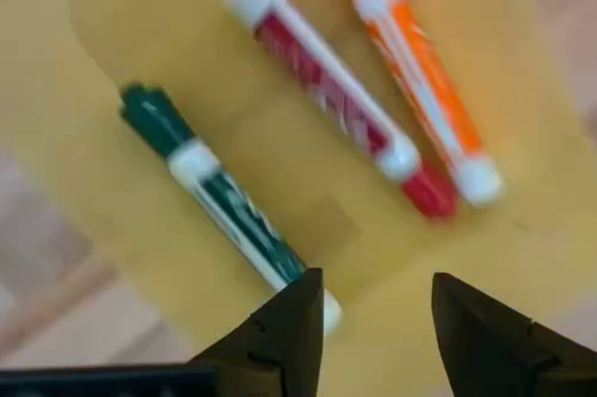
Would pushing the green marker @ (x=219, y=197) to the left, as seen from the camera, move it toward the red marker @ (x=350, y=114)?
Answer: No.
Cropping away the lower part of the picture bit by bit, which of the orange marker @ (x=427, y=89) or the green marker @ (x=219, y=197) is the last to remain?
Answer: The orange marker.
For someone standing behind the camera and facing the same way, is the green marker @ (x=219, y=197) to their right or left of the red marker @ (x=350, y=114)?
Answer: Left.
